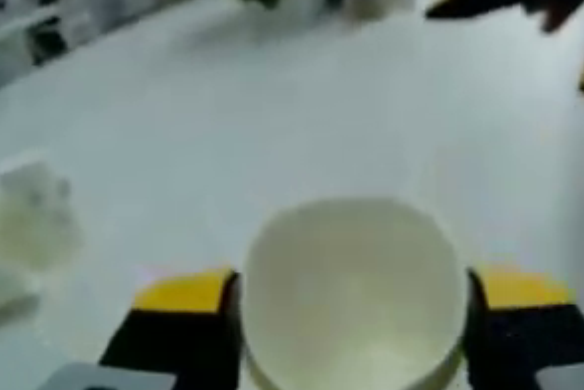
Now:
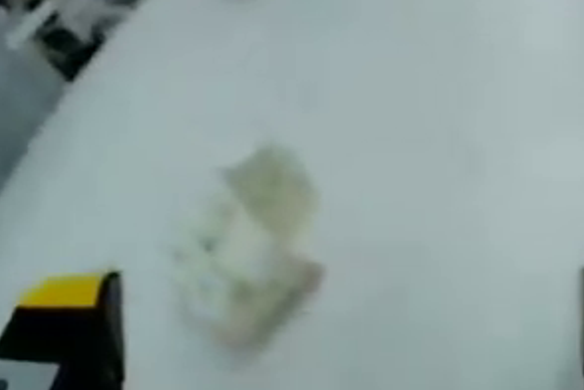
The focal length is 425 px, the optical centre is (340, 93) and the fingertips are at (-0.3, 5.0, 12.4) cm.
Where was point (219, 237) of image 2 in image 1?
out of view
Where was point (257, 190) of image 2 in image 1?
[18, 204]
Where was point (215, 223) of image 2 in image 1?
out of view
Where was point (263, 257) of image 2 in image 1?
out of view
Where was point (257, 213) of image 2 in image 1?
[1, 221]
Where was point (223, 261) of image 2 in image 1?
out of view
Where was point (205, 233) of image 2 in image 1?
out of view
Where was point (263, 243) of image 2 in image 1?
out of view
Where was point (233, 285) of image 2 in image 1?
out of view
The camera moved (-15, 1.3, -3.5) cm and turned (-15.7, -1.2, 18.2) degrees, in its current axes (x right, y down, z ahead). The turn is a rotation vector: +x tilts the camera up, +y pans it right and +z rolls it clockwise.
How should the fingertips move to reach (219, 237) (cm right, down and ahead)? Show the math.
In image 1: out of view, so can't triangulate
Depth ~ 28.7 cm
Right of the camera ~ -8.8 cm
Down from the camera ~ 10.5 cm
Offset = (right, down, depth) - fingertips = (-8.8, 10.5, 28.7) - (-0.3, 5.0, 12.4) = (-8.5, 5.5, 16.3) cm
Between the fingers? no
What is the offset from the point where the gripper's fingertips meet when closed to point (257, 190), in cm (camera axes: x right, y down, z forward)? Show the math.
In image 1: (18, 204)
Lens distortion: too large to triangulate
Depth ~ 30.6 cm
Right of the camera ~ -6.2 cm
Down from the camera ~ 7.2 cm
Offset = (right, down, depth) - fingertips = (-6.2, 7.2, 30.6) - (-0.3, 5.0, 12.4) = (-5.9, 2.2, 18.2) cm
Between the fingers? no
